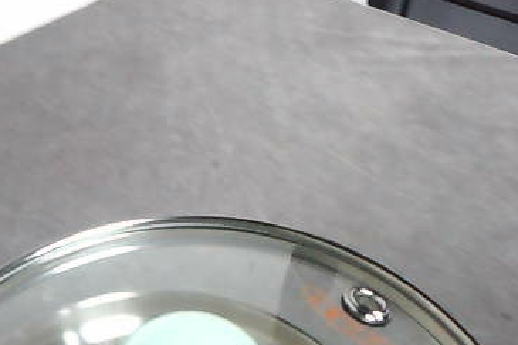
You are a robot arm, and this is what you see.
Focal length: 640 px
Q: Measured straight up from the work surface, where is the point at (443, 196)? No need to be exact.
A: Relative to the work surface, the height of the point at (443, 196) is 0 mm.
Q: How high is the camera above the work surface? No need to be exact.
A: The lens's height over the work surface is 333 mm.
